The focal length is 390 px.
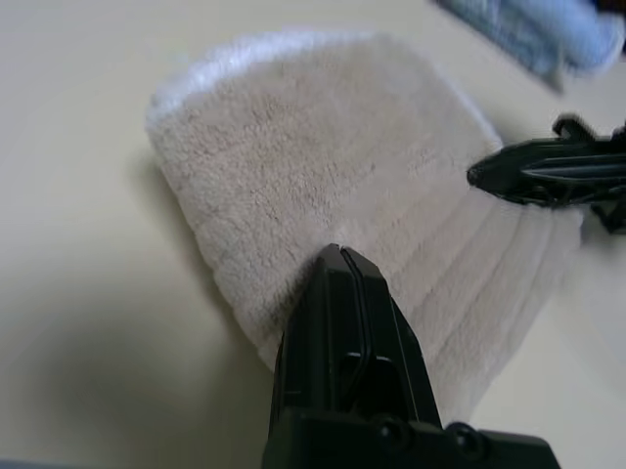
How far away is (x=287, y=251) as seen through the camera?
5.93 inches

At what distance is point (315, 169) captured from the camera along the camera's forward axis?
6.80 inches

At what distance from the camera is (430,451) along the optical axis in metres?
0.072

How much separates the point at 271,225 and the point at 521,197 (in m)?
0.155

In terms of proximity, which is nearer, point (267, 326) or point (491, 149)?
point (267, 326)

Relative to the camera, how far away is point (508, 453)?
0.254 ft

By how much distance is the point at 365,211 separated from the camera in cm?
17.8

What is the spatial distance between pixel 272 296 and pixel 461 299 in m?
0.087

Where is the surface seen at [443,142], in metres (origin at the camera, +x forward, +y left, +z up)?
(0.223, -0.076, 0.055)

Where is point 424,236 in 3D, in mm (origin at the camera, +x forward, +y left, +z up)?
(184, -53, 0)

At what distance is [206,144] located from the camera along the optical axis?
0.155 meters

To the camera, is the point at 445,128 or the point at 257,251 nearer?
the point at 257,251

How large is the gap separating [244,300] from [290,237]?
3.1 centimetres

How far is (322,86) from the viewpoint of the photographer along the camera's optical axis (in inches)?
7.62

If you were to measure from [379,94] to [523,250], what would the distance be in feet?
0.377

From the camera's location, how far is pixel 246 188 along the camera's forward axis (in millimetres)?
155

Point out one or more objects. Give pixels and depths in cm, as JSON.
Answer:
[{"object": "towel", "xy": [323, 175], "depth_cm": 17.4}]
